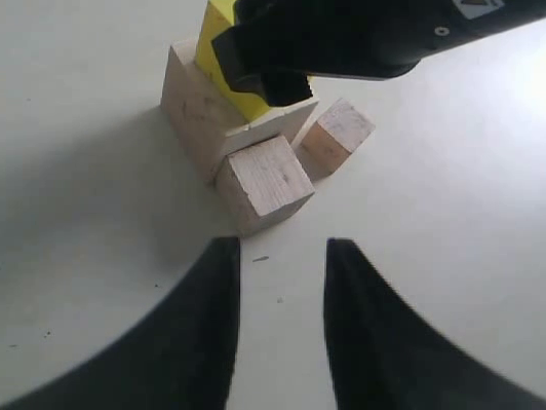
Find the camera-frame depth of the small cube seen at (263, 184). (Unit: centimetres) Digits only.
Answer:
35.6
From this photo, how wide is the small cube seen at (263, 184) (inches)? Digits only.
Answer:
2.5
